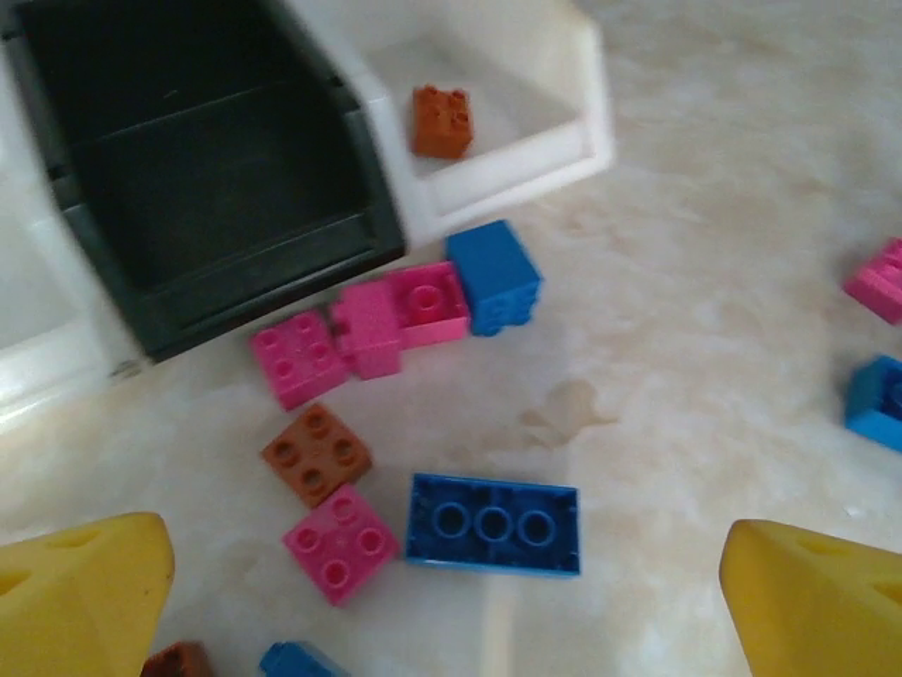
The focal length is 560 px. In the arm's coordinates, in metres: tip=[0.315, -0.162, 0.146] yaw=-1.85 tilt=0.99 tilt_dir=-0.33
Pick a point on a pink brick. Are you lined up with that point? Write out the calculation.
Pink brick: pixel (881, 279)
Spot straight below the gripper: (416, 611)
Offset right in the picture: about 0.225 m
Offset up in the picture: about 0.149 m
Picture right, in the arm's axes = (cos(yaw), sin(yaw)) = (cos(-1.85), sin(-1.85)) = (-0.276, -0.961)
Picture up, in the arm's axes = (-sin(yaw), cos(yaw)) = (0.961, -0.276)
Move = offset right * picture right + offset up * picture up = 0.225 * (-0.276, -0.961) + 0.149 * (0.961, -0.276) = (0.081, -0.257) m
New position = tip + move = (0.315, -0.162) + (0.081, -0.257) = (0.396, -0.419) m
Length of the move = sqrt(0.081^2 + (-0.257)^2) = 0.269 m
Lined up (within 0.02 m)? 0.269 >= 0.02, so no
